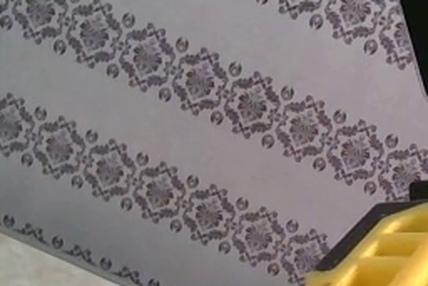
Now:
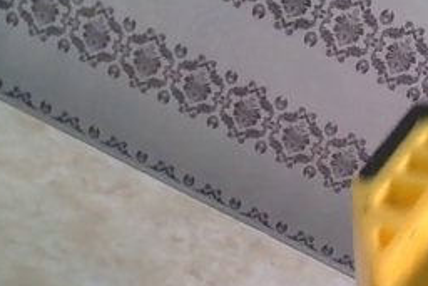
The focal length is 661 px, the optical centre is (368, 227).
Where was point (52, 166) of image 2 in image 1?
[13, 278]
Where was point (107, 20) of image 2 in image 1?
[70, 134]
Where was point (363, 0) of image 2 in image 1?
[316, 103]
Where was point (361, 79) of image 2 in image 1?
[319, 176]
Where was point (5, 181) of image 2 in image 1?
out of view
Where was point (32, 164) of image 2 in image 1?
out of view
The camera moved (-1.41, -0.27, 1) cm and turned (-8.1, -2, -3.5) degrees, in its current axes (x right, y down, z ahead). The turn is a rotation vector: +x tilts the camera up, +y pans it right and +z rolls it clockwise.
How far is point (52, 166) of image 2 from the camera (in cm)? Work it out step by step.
Match in image 1: (13, 278)
Lens distortion: small
Corrected for the turn = (13, 278) rotated by (8.1, 2, 3.5) degrees = (42, 164)
Shift in x = 42 − 52 = -10 px
Pixels from centre = 42 − 368 = -326 px
Depth = (focal length × move right − pixels from centre × move ahead) / shift = (661 × (-1.41) − (-326) × 1) / (-10) = (-932.01 − (-326)) / (-10) = -606.01 / (-10) = 60.6 cm
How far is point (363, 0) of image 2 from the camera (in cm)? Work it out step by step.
Match in image 1: (316, 103)
Lens distortion: small
Corrected for the turn = (316, 103) rotated by (8.1, 2, 3.5) degrees = (349, 1)
Shift in x = 349 − 363 = -14 px
Pixels from centre = 349 − 368 = -19 px
Depth = (focal length × move right − pixels from centre × move ahead) / shift = (661 × (-1.41) − (-19) × 1) / (-14) = (-932.01 − (-19)) / (-14) = -913.01 / (-14) = 65.2 cm
